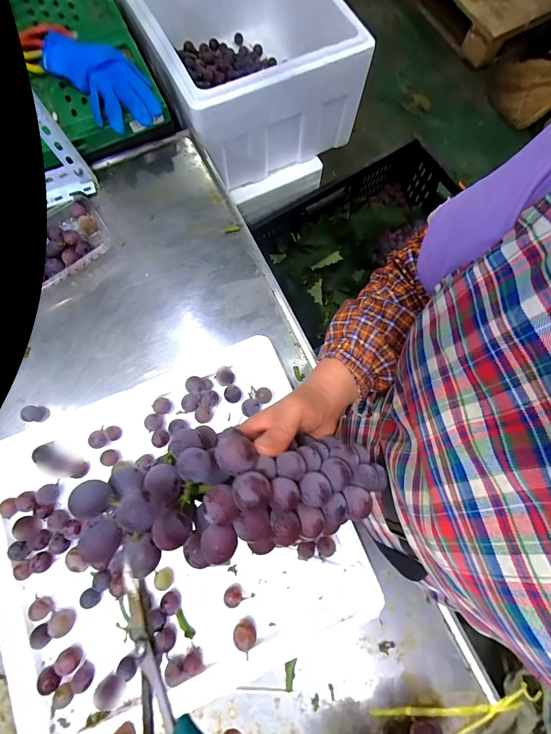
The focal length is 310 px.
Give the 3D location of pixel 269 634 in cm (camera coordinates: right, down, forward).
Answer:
(-0.8, 33.1, 38.8)

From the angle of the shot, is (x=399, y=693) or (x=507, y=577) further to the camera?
(x=399, y=693)

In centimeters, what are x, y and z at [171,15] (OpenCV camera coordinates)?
(-24.5, -82.6, 73.6)

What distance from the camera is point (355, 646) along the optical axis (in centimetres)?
40.7

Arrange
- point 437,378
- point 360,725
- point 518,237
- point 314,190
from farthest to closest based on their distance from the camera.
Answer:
point 314,190
point 360,725
point 437,378
point 518,237

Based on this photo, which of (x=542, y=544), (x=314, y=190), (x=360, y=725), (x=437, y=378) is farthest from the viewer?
(x=314, y=190)

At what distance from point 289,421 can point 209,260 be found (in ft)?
1.18

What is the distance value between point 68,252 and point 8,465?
1.058 feet

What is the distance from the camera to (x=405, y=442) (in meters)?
0.28

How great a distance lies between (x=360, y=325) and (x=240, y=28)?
890mm

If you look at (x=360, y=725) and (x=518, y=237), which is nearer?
(x=518, y=237)

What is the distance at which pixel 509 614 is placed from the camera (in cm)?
17.1

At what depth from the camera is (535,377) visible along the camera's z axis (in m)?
0.17

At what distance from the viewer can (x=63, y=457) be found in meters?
0.43

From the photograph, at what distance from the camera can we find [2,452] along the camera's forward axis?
0.43 metres

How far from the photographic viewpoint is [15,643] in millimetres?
384

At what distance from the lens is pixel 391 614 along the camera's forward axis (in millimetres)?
413

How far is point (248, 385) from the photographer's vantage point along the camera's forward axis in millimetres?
453

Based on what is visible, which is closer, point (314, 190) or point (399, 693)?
point (399, 693)

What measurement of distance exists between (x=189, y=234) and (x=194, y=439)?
40.6 cm

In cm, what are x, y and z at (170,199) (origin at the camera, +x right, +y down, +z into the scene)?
(-18.2, -28.8, 54.1)

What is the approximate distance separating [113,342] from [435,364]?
18.13 inches

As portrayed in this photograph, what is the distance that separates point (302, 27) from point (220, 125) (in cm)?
34.3
